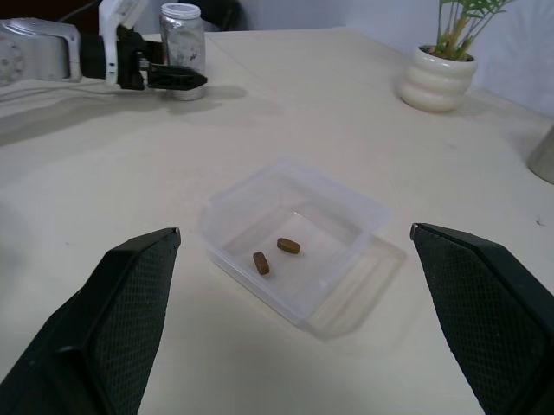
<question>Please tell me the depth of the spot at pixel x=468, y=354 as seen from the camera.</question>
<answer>2.9 inches</answer>
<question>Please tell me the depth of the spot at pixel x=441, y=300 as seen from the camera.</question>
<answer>3.4 inches</answer>
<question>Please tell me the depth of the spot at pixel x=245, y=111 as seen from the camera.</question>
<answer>18.1 inches</answer>
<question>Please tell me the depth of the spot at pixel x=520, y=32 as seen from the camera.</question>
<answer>22.0 inches</answer>
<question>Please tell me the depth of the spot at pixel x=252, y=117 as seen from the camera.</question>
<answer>17.6 inches</answer>
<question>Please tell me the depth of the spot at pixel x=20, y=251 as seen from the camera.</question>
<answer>9.8 inches</answer>
